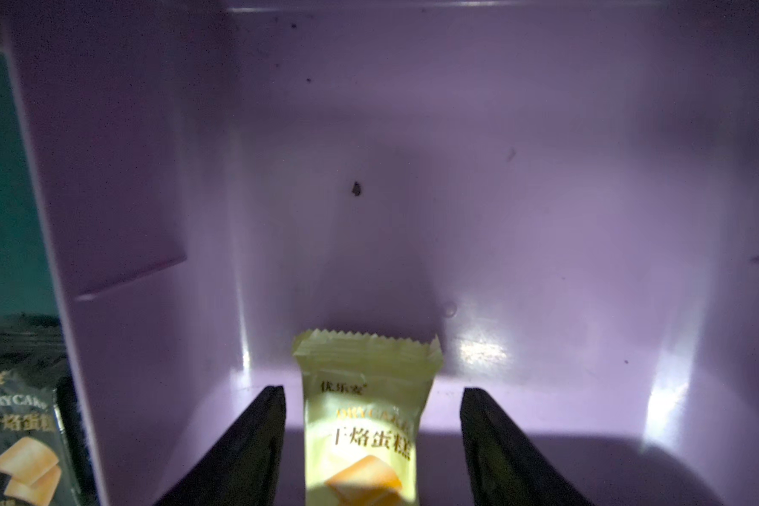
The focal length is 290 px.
Operator: How far should the hand move laterally to line up with the drawer at x=544, y=216?
A. left by 6.2 centimeters
B. right by 6.2 centimeters
Robot: B
Operator: How far should the hand move laterally to line up with the pale yellow cookie packet at x=364, y=420?
Robot: Left by 0.4 centimeters.
Operator: I need the approach-axis distance from the fingertips to the drawer at x=544, y=216.
A. 3.5 centimeters
B. 5.0 centimeters
C. 7.3 centimeters
D. 2.4 centimeters
Robot: A
Operator: What's the range from the camera to the pale yellow cookie packet at x=364, y=420?
A. 10.0 centimeters
B. 4.5 centimeters
Robot: A
